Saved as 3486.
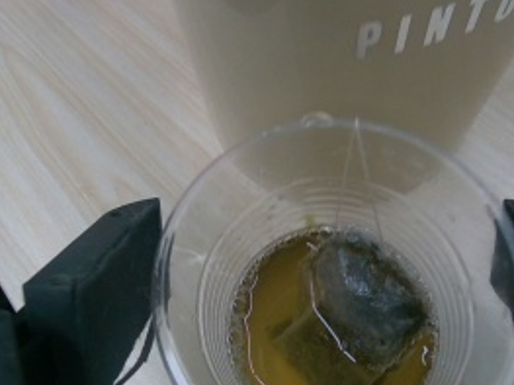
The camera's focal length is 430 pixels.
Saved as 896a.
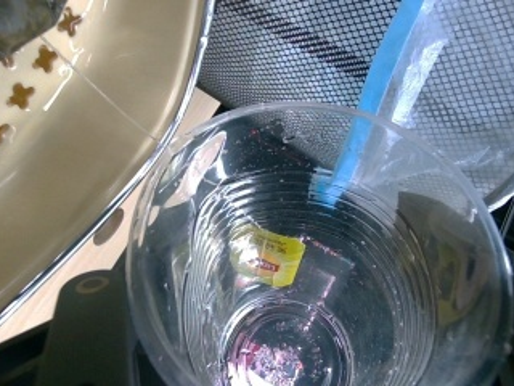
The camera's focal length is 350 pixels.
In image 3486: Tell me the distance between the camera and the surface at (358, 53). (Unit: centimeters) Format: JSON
{"result_cm": 11.3}
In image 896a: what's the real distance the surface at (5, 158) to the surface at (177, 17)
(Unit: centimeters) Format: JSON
{"result_cm": 5.8}
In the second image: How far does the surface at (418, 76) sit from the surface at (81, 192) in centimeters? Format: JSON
{"result_cm": 16.3}
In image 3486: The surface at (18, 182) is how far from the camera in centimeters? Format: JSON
{"result_cm": 22.2}
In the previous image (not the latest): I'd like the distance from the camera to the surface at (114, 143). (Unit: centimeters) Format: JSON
{"result_cm": 22.8}
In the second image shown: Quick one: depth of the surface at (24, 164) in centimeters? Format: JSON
{"result_cm": 9.5}
